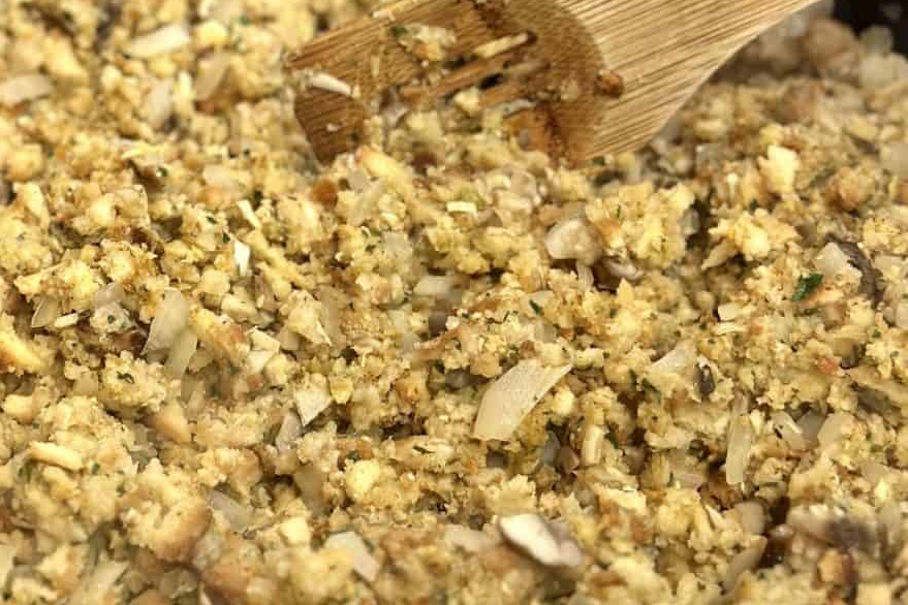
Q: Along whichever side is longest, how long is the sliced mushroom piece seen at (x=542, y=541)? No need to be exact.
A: Around 16 mm long.
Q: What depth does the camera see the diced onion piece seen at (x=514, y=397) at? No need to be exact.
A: 308 mm or so.
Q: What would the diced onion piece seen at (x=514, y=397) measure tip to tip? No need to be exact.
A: Roughly 21 mm at its longest.
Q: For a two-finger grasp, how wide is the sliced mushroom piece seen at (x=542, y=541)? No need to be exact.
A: It measures about 7 mm.
